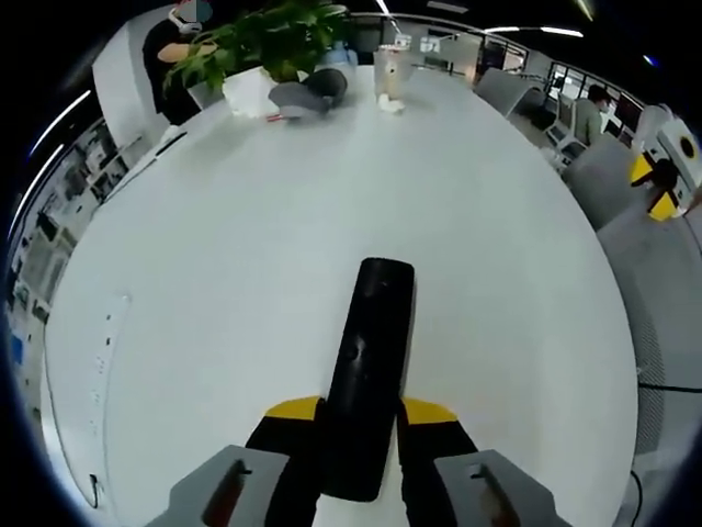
I want to know how far the spot at 448,385 is from the spot at 548,182. Use cm.
=> 34.2
What's the straight distance from the spot at 268,320 over to the spot at 420,246 in cm?
=> 12.7
What is the depth value of the spot at 328,264 in cm?
=> 17.1
Which sits closer to the camera, the spot at 470,254 or the spot at 268,320, in this frame?
=> spot at 268,320
Compare the depth of the spot at 548,182 and the spot at 448,385. Which is farther?
=> spot at 548,182
quick q: the spot at 420,246 under 10cm from the cam?
=> no
What's the distance to the spot at 269,233 from the camera position in cm?
=> 18.9
how far between the spot at 328,264 and the spot at 269,233
Use cm.
=> 6.7
